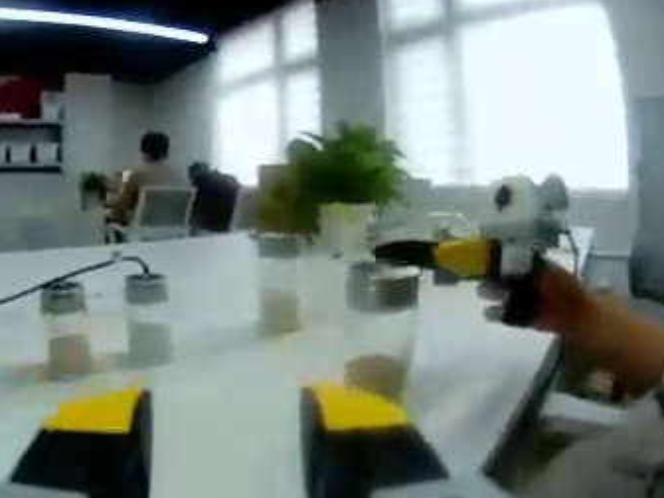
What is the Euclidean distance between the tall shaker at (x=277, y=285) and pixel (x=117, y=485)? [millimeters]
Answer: roughly 449 mm
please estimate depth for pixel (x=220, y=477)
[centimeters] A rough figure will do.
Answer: Looks like 23 cm.
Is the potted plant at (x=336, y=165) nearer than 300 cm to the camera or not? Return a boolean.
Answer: true
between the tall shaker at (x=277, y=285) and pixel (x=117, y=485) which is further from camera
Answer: My answer is the tall shaker at (x=277, y=285).
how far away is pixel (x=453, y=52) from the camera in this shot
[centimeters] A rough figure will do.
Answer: 251 cm, roughly.
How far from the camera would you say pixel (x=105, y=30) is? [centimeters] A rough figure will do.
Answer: Looks like 376 cm.
